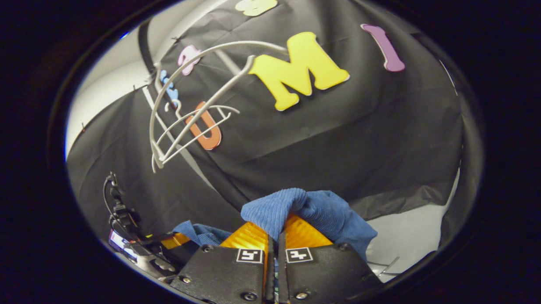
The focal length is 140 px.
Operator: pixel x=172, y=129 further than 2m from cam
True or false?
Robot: false
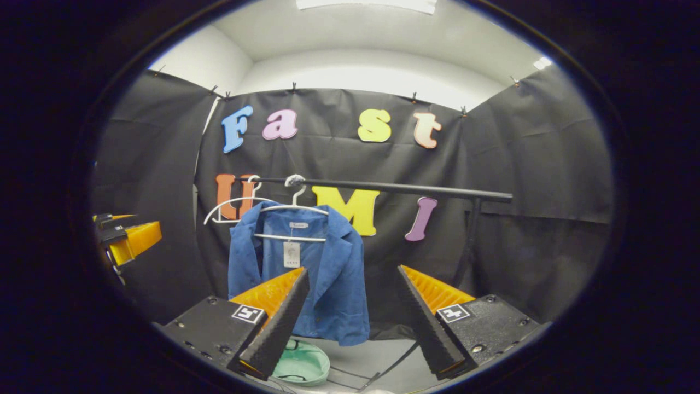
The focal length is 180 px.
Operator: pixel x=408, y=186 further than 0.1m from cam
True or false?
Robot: true
